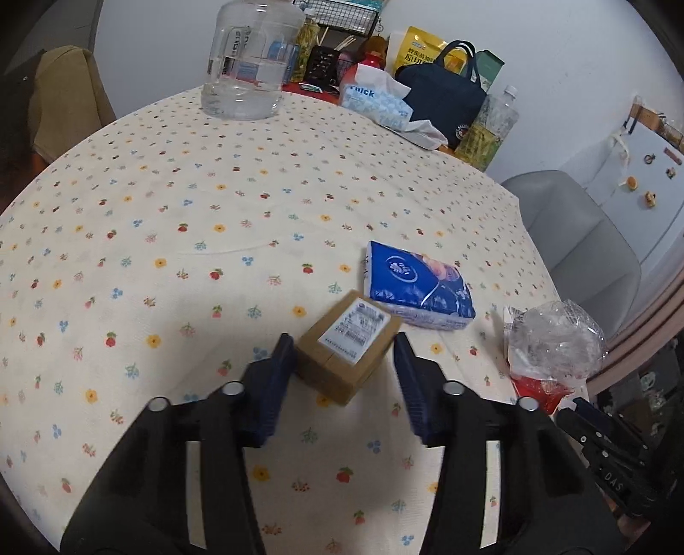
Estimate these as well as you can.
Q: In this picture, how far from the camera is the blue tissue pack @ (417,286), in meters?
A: Somewhere near 0.157 m.
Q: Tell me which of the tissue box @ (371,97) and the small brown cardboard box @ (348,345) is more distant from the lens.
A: The tissue box sits farther back.
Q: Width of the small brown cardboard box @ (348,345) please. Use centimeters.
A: My estimate is 3.3 cm.
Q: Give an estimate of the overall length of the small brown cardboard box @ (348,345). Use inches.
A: around 2.1 in
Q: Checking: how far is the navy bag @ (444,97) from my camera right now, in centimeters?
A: Its depth is about 47.7 cm.
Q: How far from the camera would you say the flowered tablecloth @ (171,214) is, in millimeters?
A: 155 mm from the camera.
